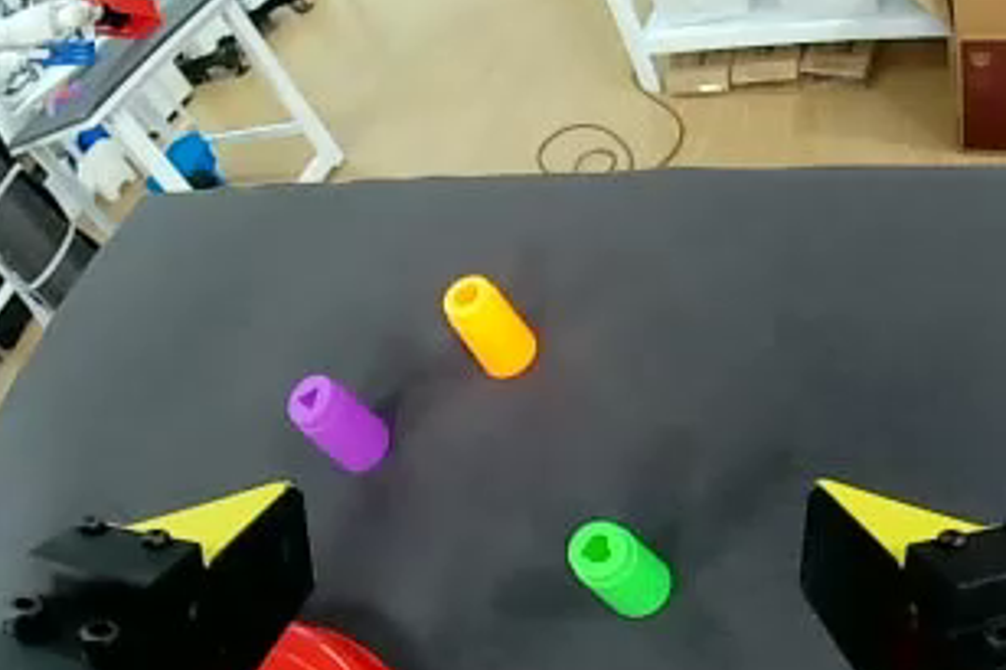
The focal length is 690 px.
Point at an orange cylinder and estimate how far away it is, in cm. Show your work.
Pixel: (491, 325)
Endpoints: (457, 281), (522, 371)
Size in the image = √((522 - 457)² + (371 - 281)²) = 111 px
True size ≈ 6.0 cm
Distance from the camera = focal length × true size / size in the image = 690 × 6.0 / 111 = 37.3 cm
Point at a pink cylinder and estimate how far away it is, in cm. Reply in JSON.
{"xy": [351, 436], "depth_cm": 35.3}
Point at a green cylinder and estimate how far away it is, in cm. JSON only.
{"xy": [605, 553], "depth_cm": 24.6}
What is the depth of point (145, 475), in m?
0.433
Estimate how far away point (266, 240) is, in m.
0.580
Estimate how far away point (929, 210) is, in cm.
34.2
